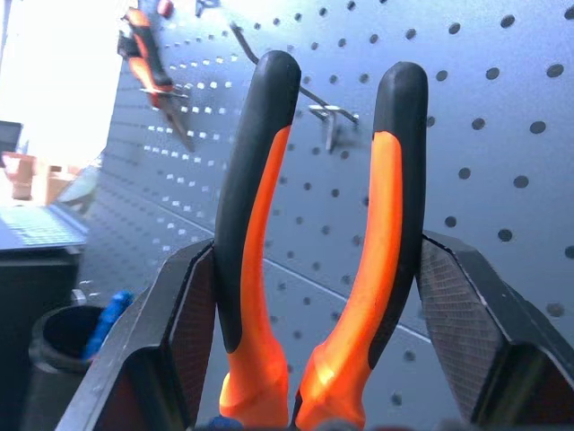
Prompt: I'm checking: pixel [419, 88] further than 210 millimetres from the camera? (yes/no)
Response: No.

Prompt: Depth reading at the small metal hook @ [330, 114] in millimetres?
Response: 237 millimetres.

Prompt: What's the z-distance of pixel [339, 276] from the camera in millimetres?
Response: 222 millimetres.

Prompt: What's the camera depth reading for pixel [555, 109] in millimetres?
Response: 157 millimetres.

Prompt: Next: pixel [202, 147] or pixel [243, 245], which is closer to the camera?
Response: Pixel [243, 245].

